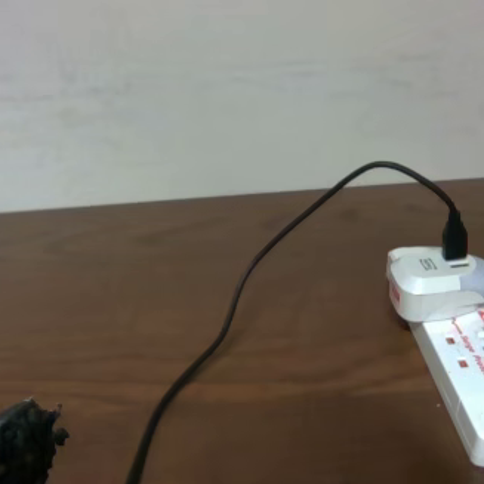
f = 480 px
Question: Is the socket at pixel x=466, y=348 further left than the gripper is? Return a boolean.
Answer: False

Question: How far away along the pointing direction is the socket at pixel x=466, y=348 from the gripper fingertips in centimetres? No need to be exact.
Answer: 19 cm

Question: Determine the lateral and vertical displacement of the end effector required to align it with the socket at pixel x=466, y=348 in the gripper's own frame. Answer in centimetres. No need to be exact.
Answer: 12 cm right and 11 cm down

